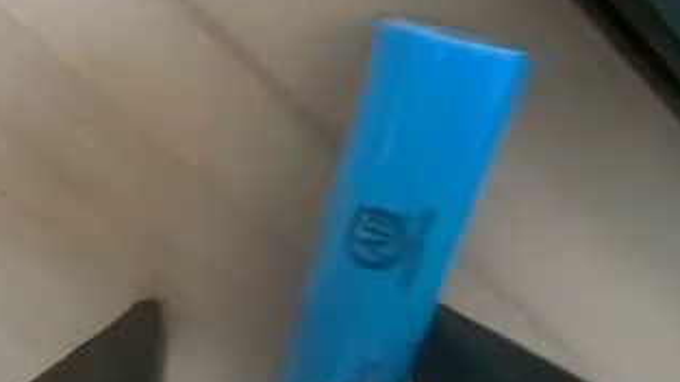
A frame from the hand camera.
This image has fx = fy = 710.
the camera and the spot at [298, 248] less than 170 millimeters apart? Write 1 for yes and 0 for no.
1
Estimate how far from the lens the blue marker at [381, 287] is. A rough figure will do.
85 millimeters
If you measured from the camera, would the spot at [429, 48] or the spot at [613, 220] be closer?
the spot at [429, 48]
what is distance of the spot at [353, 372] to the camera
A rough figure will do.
89 millimeters
